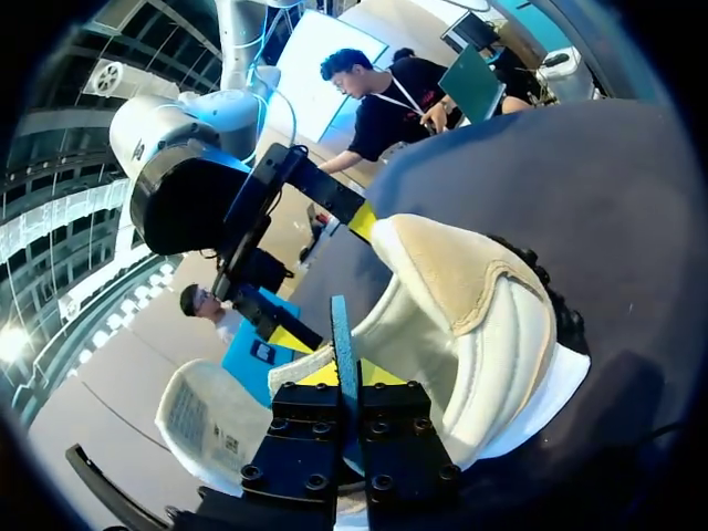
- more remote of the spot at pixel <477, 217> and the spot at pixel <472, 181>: the spot at pixel <472, 181>
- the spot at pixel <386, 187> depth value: 63cm
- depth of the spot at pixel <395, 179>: 60cm
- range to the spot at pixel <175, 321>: 175cm
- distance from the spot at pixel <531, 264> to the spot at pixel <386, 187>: 61cm
